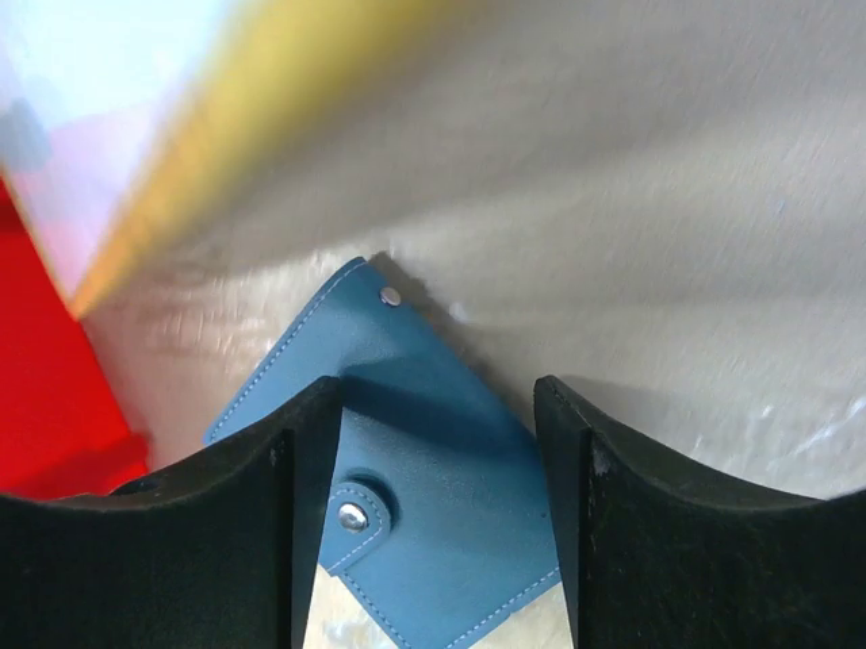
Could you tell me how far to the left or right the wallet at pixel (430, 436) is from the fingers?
Just about 0.2cm left.

